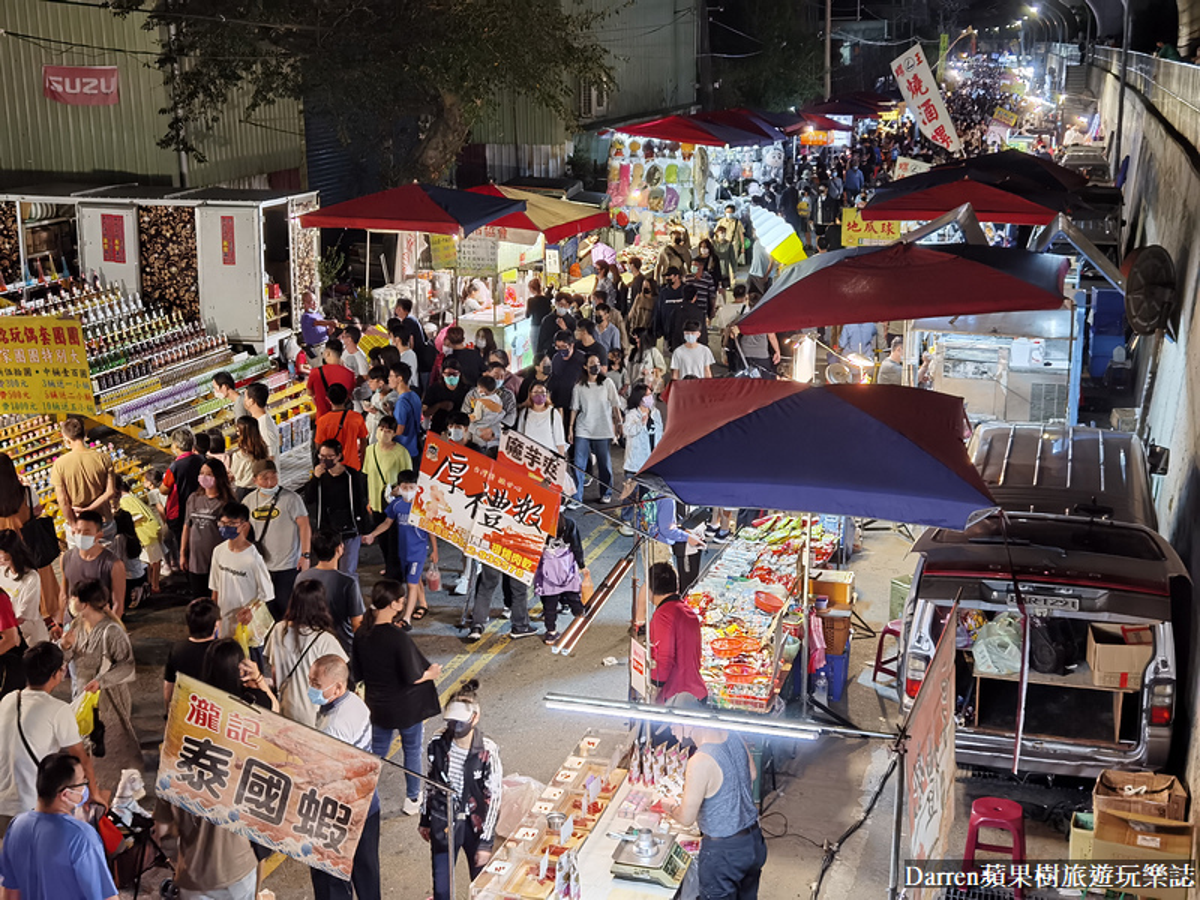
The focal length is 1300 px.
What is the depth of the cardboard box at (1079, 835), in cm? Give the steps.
Edges: (1082, 811), (1080, 859)
Actual size ≈ 29.6 cm
Size in pixels = √((1082 − 1080)² + (859 − 811)²) = 48 px
Distance from the camera = focal length × actual size ÷ size in pixels = 1300 × 29.6 ÷ 48 = 801.7 cm
